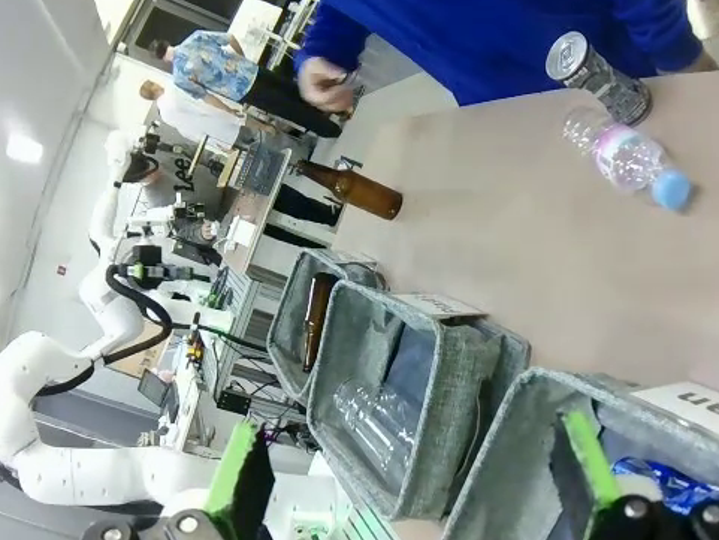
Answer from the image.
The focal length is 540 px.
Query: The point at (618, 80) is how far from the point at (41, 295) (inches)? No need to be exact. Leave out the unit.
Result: 217
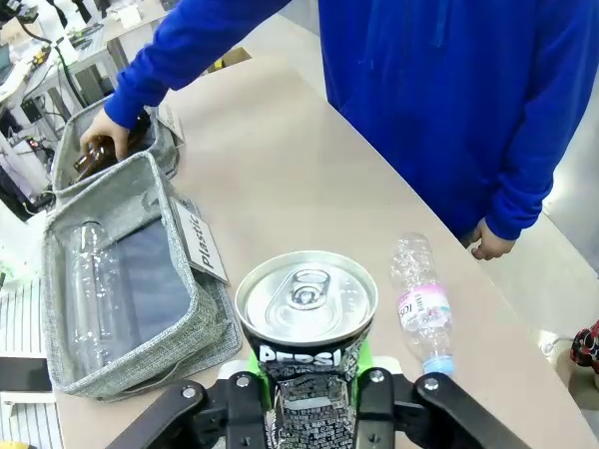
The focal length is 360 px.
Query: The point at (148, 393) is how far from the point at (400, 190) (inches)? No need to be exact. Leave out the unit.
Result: 19
